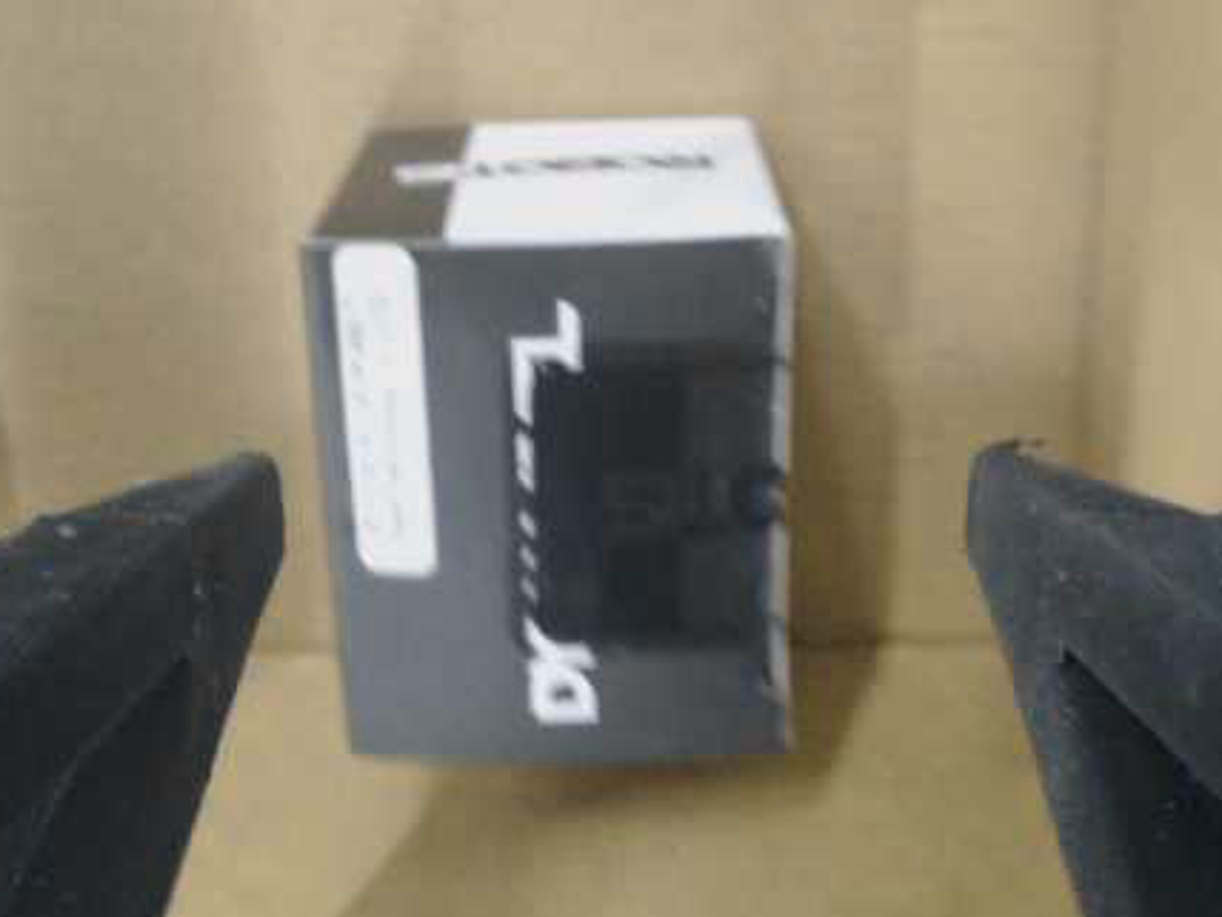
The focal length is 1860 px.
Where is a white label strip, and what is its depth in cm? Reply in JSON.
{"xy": [378, 275], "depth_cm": 17.9}
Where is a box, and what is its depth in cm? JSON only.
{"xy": [555, 298], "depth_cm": 17.9}
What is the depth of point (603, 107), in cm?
22.4
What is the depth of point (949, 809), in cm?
21.8
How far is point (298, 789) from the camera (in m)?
0.22
